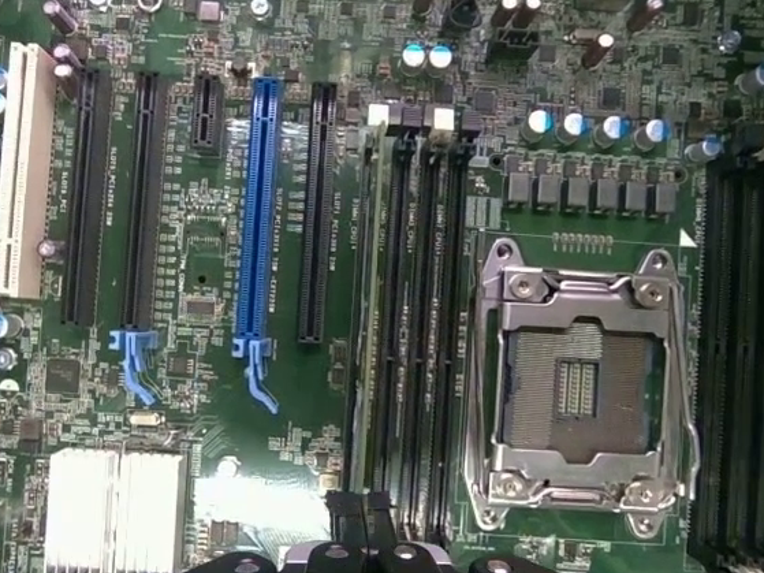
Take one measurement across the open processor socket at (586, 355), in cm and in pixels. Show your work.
Physical span ≈ 8.2 cm
Endpoints: (579, 507), (591, 272)
Span in the image = √((591 − 579)² + (507 − 272)²) = 235 px
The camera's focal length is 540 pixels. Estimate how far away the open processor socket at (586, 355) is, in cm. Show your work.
Distance = focal length × physical span ÷ span in the image = 540 × 8.2 ÷ 235 = 18.8 cm
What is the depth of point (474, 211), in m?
0.19
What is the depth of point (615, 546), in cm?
18.9
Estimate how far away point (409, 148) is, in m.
0.18
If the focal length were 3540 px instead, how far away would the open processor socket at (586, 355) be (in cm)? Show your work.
Distance = focal length × physical span ÷ span in the image = 3540 × 8.2 ÷ 235 = 123.5 cm
